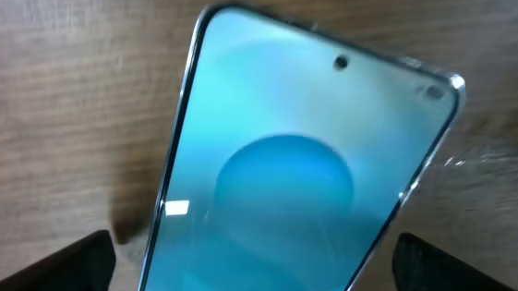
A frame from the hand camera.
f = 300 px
How much left-right adjustment before the fingers are lined up with the phone at pixel (286, 187)? Measure in cm.
0.9 cm to the right
How far away from the viewer does the phone at pixel (286, 187) sit?
Options: 25.1 cm | 5.2 cm | 14.9 cm | 8.8 cm
8.8 cm
Looking through the gripper camera, what's the vertical distance between the gripper's aim line and the phone at pixel (286, 187)?
Options: 2.1 cm up | 2.1 cm down
2.1 cm up
